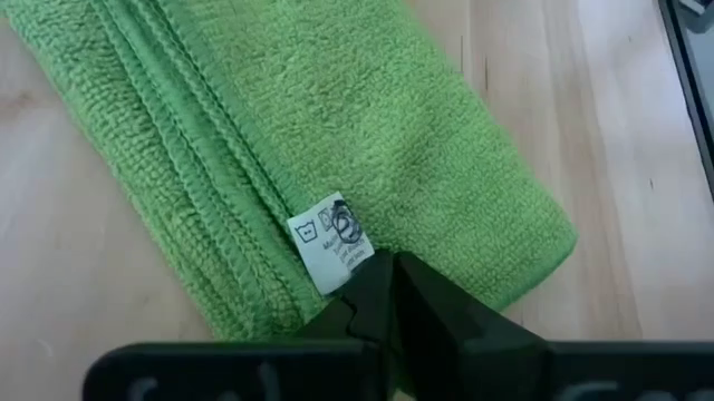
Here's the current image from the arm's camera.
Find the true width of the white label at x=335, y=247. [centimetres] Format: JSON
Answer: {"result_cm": 1.5}
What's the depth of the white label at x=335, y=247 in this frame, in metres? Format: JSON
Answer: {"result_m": 0.082}
